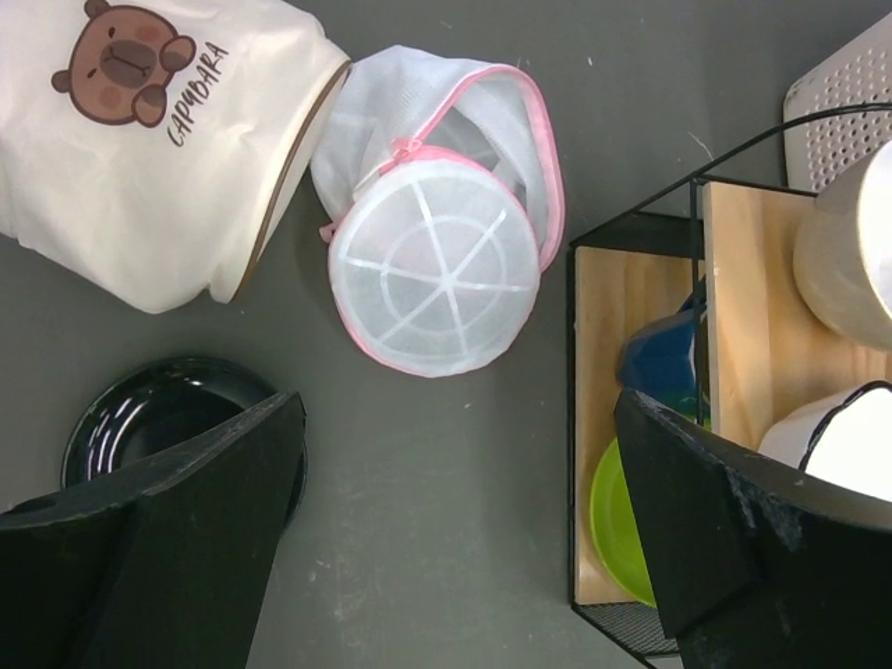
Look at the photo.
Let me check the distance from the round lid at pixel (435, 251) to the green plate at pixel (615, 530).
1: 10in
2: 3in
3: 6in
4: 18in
1
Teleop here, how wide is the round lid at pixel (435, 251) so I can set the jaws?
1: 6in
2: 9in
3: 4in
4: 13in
1
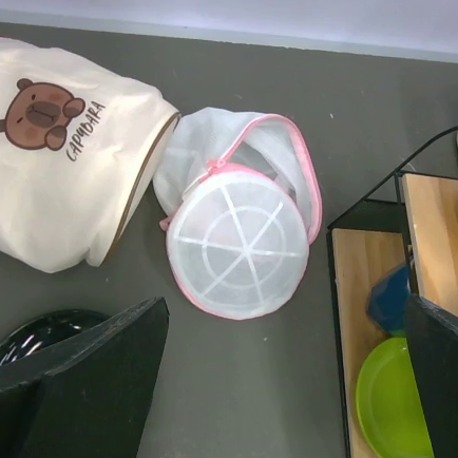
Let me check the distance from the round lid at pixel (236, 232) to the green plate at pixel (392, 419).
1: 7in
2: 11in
2
